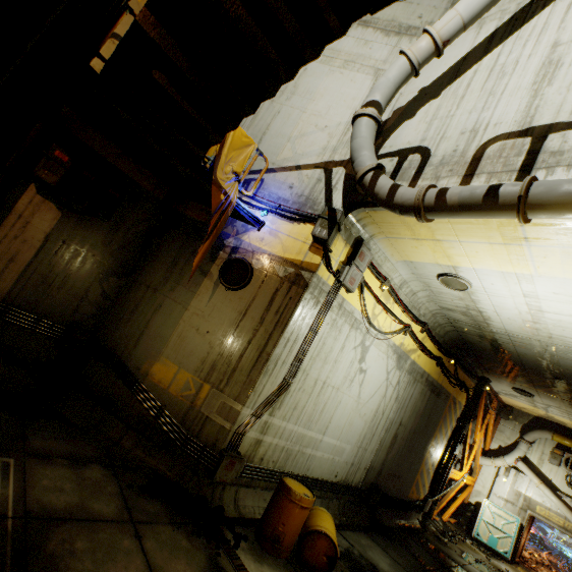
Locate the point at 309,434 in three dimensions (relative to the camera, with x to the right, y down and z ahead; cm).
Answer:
(61, 382, 823)

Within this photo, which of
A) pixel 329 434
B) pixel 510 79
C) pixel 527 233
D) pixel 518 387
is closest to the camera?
pixel 527 233

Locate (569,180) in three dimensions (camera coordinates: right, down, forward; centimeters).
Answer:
(354, -130, 419)

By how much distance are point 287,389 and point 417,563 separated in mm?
7152

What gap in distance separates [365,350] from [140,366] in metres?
5.86

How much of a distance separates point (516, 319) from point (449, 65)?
649 centimetres

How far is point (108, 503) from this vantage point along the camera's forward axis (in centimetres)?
502

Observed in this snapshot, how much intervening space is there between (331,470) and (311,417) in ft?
7.22

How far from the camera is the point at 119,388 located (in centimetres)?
729

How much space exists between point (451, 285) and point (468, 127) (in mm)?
3832

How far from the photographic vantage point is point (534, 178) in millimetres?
4568

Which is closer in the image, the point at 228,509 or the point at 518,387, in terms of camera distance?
the point at 228,509

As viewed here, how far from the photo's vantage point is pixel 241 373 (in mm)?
6977

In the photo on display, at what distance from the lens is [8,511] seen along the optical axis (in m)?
3.95

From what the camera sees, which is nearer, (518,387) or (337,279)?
(337,279)

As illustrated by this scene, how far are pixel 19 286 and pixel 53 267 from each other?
2.41 ft

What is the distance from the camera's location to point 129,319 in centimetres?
779

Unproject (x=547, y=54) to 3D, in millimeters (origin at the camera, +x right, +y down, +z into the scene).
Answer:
(4747, -4199, 6186)

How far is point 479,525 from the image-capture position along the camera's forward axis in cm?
1596

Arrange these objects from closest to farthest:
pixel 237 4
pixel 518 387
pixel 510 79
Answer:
pixel 237 4 < pixel 510 79 < pixel 518 387

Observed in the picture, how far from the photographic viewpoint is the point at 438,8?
362 inches

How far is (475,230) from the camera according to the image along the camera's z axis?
6.29 m

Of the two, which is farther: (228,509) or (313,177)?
(313,177)
